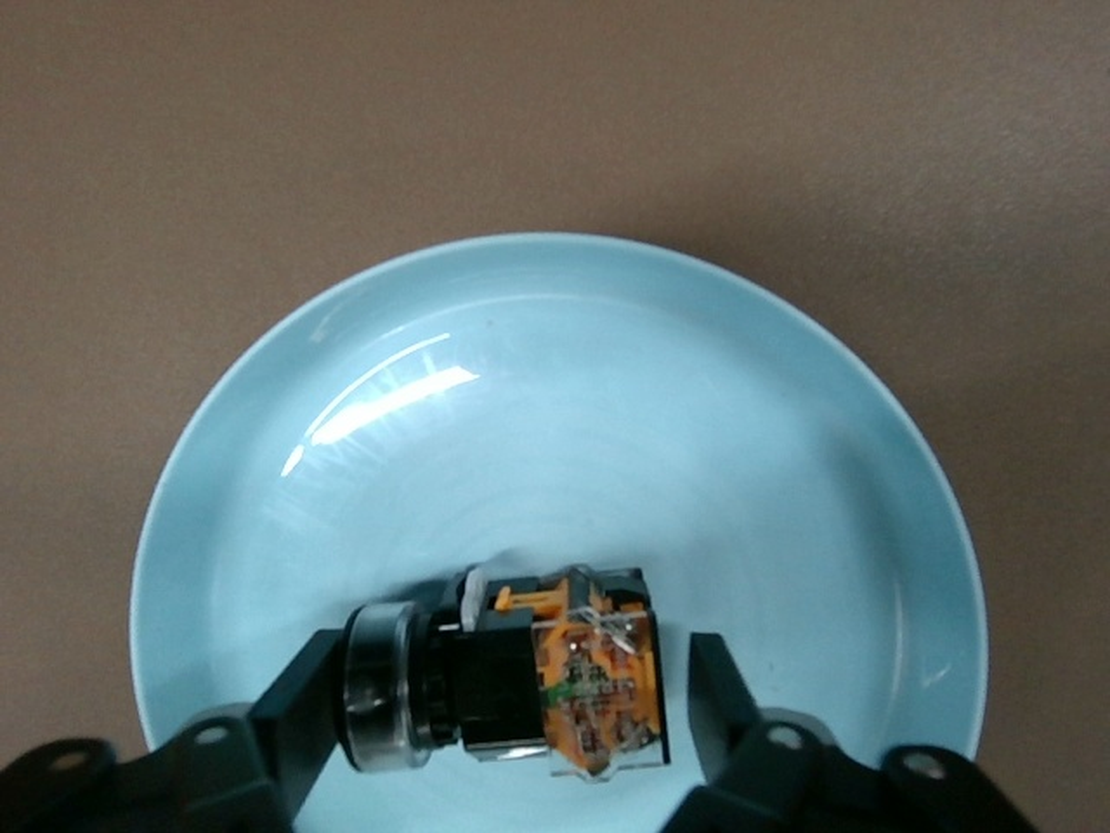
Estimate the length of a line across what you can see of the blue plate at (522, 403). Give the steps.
True span ≈ 17.2 cm
Edges: (143, 533), (966, 533)
Span in pixels = 966 − 143 = 823 px
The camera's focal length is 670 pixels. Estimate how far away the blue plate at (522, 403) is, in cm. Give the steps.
Distance from the camera = focal length × true span ÷ span in pixels = 670 × 17.2 ÷ 823 = 14.0 cm
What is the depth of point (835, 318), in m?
0.15
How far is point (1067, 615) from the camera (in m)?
0.16
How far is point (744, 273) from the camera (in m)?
0.15
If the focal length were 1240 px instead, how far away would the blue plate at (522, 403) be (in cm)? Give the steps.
Distance from the camera = focal length × true span ÷ span in pixels = 1240 × 17.2 ÷ 823 = 25.9 cm
